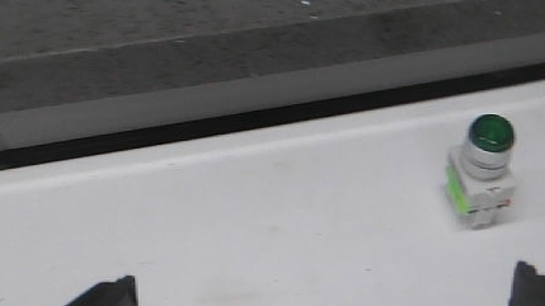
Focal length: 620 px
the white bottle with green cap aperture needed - 39 millimeters
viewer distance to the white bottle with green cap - 364 millimeters
